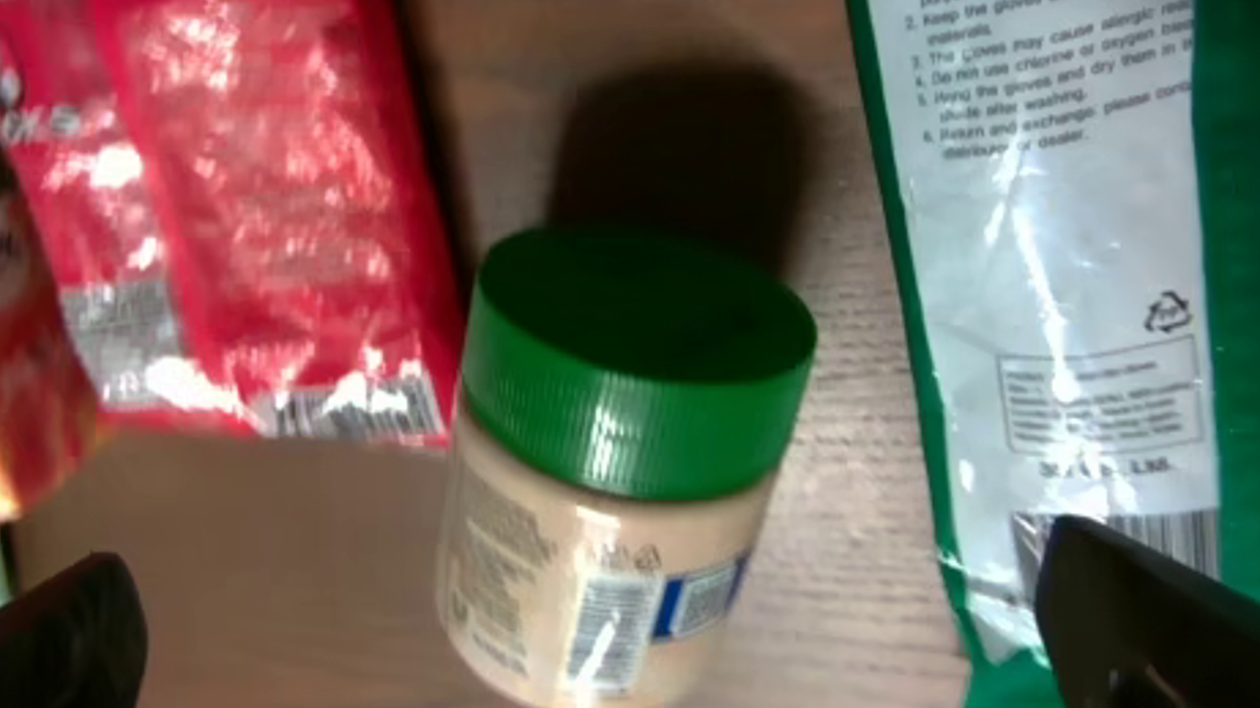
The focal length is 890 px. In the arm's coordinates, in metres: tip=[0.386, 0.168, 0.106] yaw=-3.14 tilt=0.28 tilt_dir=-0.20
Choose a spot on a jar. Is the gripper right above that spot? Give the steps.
Jar: pixel (640, 343)
Going straight down, the gripper lands at: (660, 385)
Gap right in the picture ≈ -0.005 m
Gap up in the picture ≈ 0.004 m
Picture right, in the arm's axes = (cos(yaw), sin(yaw)) = (cos(-3.14), sin(-3.14)) = (-1.000, -0.002)
Picture up, in the arm's axes = (-sin(yaw), cos(yaw)) = (0.002, -1.000)
Move = gap right × picture right + gap up × picture up = -0.005 × (-1.000, -0.002) + 0.004 × (0.002, -1.000) = (0.005, -0.004) m
Goal = tip + move = (0.386, 0.168) + (0.005, -0.004) = (0.391, 0.164) m
Distance to move = √(0.005² + (-0.004)²) = 0.006 m
Lined up (within 0.02 m)? 0.006 < 0.02, so yes
